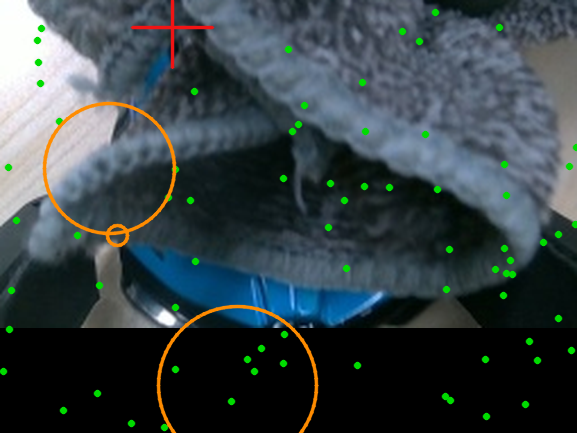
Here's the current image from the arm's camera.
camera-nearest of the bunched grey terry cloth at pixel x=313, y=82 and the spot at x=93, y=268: The bunched grey terry cloth at pixel x=313, y=82
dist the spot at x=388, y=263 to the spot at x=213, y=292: 3.2 cm
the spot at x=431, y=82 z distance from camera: 6.3 cm
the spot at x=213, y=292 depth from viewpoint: 8.1 cm
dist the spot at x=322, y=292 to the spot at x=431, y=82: 3.9 cm
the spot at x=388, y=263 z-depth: 6.2 cm
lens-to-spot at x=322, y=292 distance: 8.2 cm
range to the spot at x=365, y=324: 9.3 cm
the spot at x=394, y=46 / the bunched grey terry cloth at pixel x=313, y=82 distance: 1.7 cm
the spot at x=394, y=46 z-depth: 6.3 cm
